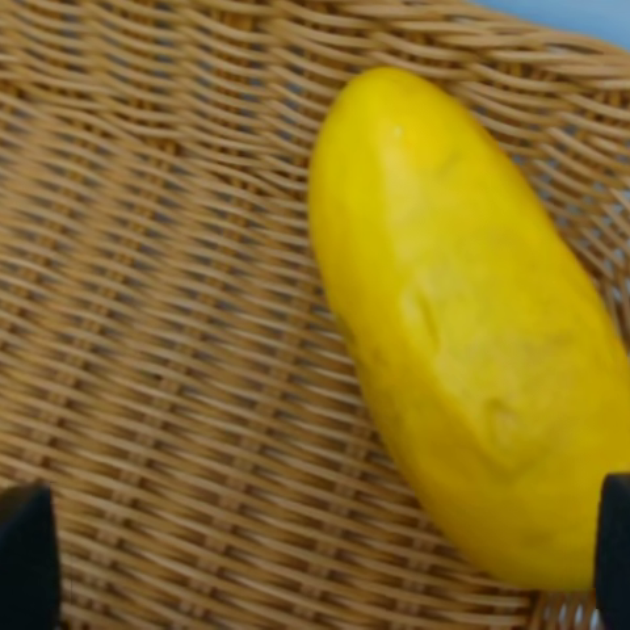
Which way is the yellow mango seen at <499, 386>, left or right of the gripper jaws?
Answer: right
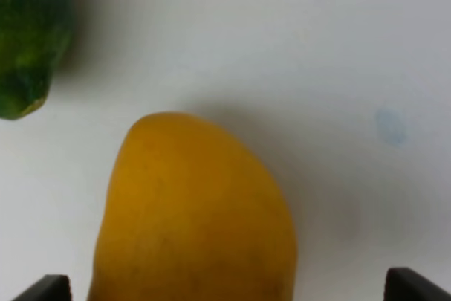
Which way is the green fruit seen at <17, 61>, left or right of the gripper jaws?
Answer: left
